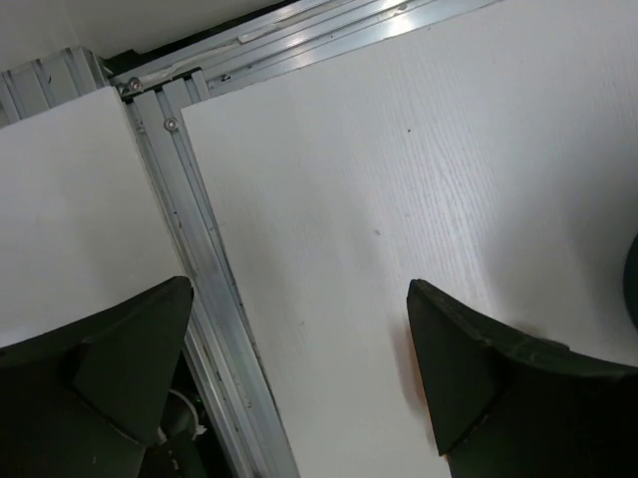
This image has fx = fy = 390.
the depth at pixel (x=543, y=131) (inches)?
12.8
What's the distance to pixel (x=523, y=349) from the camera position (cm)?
8.0
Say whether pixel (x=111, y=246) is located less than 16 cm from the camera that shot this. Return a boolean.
false
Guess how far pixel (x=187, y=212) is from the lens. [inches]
14.1
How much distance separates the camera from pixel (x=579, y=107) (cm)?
32.2
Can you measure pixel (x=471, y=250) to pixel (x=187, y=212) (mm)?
254
